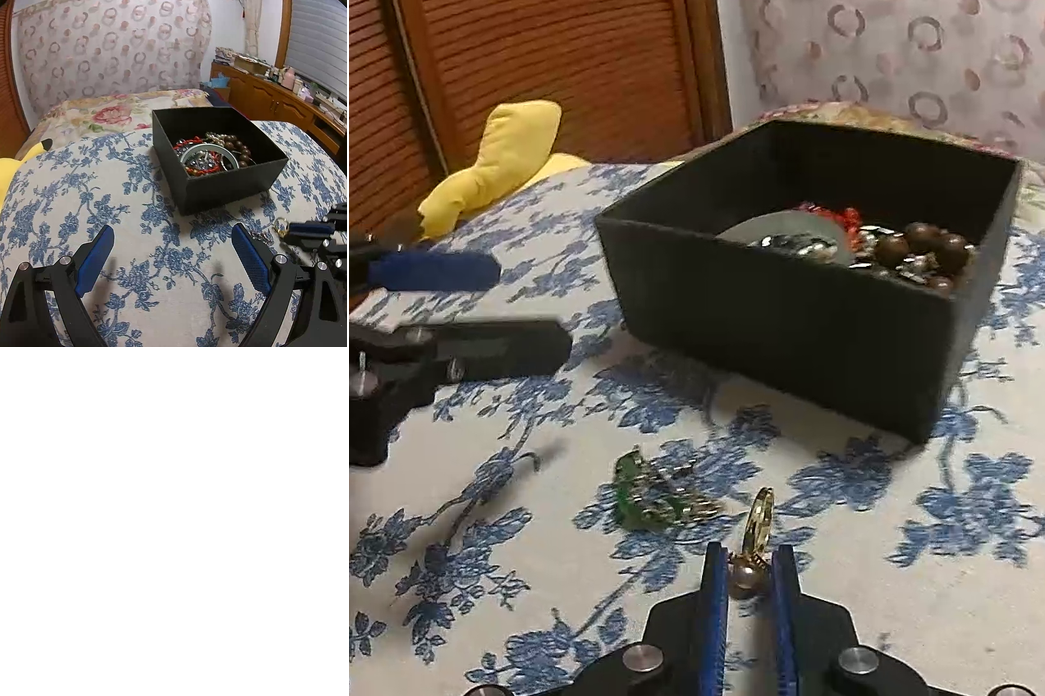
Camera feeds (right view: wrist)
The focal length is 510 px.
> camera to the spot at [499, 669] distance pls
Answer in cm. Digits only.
11.3
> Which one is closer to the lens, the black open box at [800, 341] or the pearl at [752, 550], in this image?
pearl
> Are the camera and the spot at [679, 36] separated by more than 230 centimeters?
no
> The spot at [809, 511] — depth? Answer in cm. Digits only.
13.5
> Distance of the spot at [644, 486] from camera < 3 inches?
no
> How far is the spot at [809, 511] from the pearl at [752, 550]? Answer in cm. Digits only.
2.2
